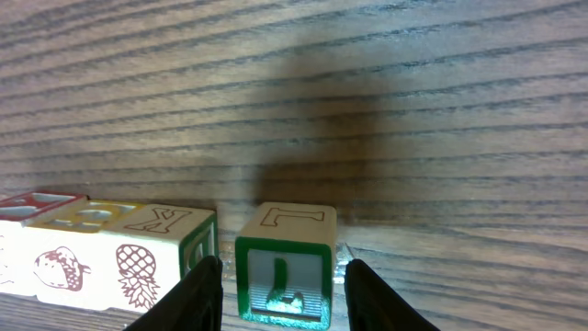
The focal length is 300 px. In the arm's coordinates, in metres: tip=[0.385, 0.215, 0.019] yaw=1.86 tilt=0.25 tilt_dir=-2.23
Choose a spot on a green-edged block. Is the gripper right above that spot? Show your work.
Green-edged block: pixel (282, 313)
Where the gripper would land: (290, 273)
Offset right in the image ≈ 0.000 m
Offset up in the image ≈ -0.005 m
Image right, in the arm's axes = (cos(yaw), sin(yaw)) = (cos(1.86), sin(1.86)) = (-0.285, 0.958)
Image up, in the arm's axes = (-sin(yaw), cos(yaw)) = (-0.958, -0.285)
Move = offset right * image right + offset up * image up = 0.000 * (-0.285, 0.958) + (-0.005) * (-0.958, -0.285) = (0.005, 0.001) m
New position = tip + move = (0.385, 0.215) + (0.005, 0.001) = (0.390, 0.216) m
Distance to move = sqrt(0.005^2 + 0.001^2) = 0.005 m
Lined up (within 0.02 m)? 0.005 < 0.02, so yes
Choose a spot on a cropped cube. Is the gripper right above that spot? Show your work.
Cropped cube: pixel (285, 244)
Where the gripper would land: (290, 273)
Offset right in the image ≈ -0.001 m
Offset up in the image ≈ 0.015 m
Image right, in the arm's axes = (cos(yaw), sin(yaw)) = (cos(1.86), sin(1.86)) = (-0.285, 0.958)
Image up, in the arm's axes = (-sin(yaw), cos(yaw)) = (-0.958, -0.285)
Move = offset right * image right + offset up * image up = -0.001 * (-0.285, 0.958) + 0.015 * (-0.958, -0.285) = (-0.014, -0.005) m
New position = tip + move = (0.385, 0.215) + (-0.014, -0.005) = (0.371, 0.210) m
Distance to move = sqrt((-0.014)^2 + (-0.005)^2) = 0.015 m
Lined up (within 0.02 m)? 0.015 < 0.02, so yes
